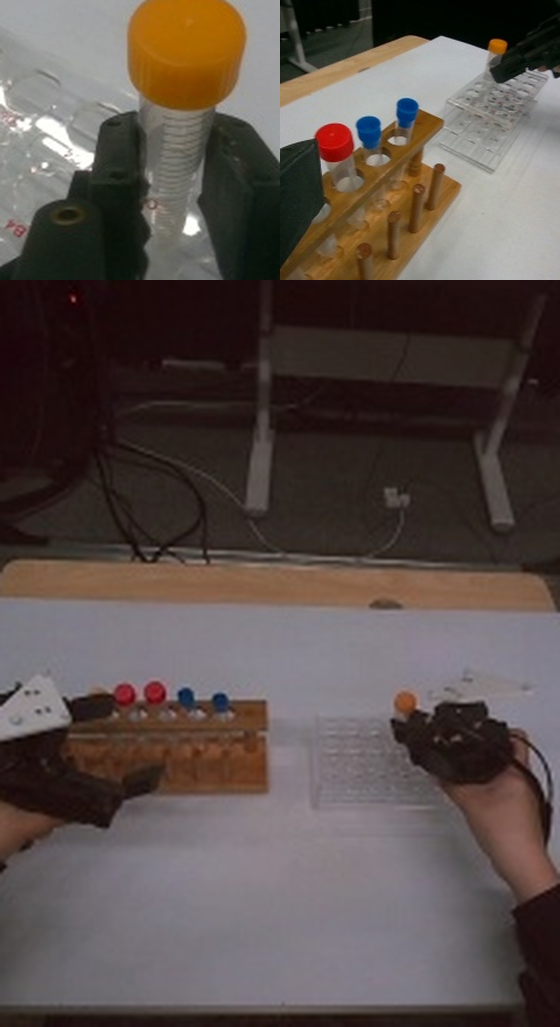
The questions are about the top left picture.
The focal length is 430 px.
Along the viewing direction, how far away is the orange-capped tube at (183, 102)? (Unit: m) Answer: 0.063 meters
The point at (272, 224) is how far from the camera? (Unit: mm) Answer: 76 millimeters
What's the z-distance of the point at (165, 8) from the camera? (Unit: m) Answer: 0.062 meters
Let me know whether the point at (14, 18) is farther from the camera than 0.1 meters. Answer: yep
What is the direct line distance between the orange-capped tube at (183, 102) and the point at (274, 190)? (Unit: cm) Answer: 2.5 centimeters
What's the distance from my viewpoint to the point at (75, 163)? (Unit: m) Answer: 0.117 meters
